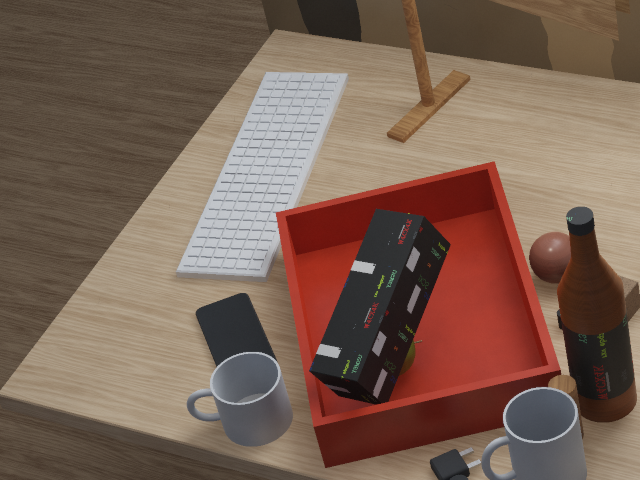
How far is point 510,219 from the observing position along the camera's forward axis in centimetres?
256.7

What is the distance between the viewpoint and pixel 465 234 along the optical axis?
105.11 inches

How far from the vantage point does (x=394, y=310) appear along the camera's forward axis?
7.834ft

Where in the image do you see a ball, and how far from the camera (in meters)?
[550, 256], 2.528 meters

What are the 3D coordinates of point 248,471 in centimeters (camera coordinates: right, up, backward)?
(-8.8, -28.6, -246.6)

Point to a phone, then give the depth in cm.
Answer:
[232, 328], 261.4 cm

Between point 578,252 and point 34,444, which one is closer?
point 578,252

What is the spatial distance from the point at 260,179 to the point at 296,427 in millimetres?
470

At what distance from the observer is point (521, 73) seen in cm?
290.6

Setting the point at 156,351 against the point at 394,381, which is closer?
the point at 394,381

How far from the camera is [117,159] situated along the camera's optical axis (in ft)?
13.905

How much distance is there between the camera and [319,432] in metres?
2.372

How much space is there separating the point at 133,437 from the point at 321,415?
0.952 feet

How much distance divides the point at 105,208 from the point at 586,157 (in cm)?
160.3

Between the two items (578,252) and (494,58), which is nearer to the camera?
(578,252)

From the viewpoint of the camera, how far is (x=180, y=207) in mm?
2830

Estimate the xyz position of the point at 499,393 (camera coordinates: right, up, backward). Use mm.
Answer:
(213, -182, -2369)

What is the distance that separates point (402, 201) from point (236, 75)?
1.764 metres

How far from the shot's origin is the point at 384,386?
7.850 ft
